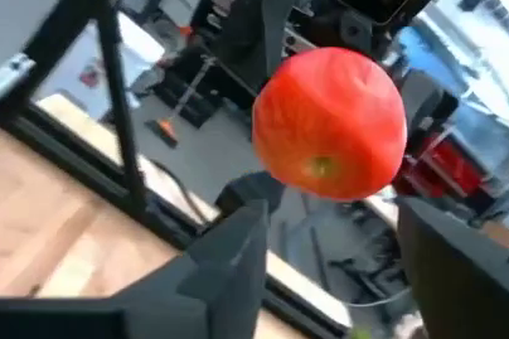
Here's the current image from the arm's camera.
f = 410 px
The real-world width of the red fruit is close to 6.9 cm.
The estimated depth of the red fruit from the camera is 16.7 cm.
